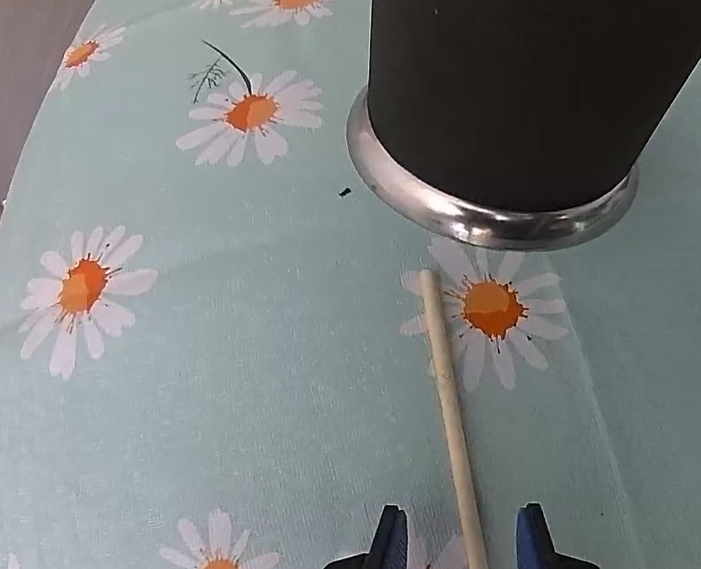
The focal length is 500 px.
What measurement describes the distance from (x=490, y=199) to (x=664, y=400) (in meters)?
0.088

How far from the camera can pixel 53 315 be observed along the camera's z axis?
0.546ft

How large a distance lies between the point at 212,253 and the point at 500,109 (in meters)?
0.104

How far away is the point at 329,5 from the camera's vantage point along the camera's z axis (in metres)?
0.251

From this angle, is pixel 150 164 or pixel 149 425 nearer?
pixel 149 425

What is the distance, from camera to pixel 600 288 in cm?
15.7

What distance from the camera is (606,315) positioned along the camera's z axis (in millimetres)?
152

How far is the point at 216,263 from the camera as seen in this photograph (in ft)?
0.557

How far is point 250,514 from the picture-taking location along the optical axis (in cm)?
12.9

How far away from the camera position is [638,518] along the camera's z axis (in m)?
0.119

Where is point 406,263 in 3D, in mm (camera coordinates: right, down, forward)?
(18, -7, 164)

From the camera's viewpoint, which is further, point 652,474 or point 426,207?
point 426,207

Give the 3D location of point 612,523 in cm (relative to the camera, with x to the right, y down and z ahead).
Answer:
(7.5, 6.8, 11.9)

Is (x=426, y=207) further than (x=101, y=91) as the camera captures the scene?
No

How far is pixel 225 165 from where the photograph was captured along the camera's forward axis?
192 mm

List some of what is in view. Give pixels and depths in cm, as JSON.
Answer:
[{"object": "tall black utensil cup", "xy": [529, 17], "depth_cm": 10.0}, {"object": "daisy tablecloth", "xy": [204, 357], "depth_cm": 15.3}]

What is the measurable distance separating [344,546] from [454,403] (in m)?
0.052

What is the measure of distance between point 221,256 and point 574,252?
0.402 feet
